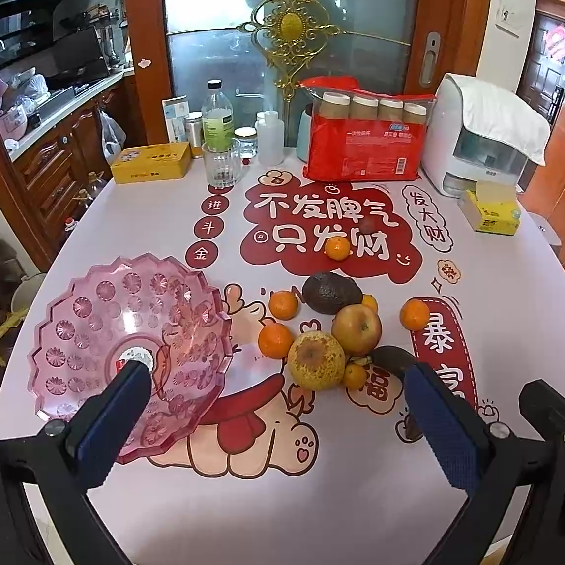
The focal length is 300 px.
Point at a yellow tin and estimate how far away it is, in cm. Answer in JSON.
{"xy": [150, 161], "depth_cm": 62.4}
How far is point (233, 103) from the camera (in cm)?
66.6
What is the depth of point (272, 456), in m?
0.31
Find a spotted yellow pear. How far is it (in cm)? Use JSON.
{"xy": [316, 360], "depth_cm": 33.0}
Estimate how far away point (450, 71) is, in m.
0.54
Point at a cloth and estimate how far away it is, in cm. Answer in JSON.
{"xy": [501, 115], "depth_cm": 44.5}
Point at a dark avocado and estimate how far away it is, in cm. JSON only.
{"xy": [331, 292], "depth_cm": 40.1}
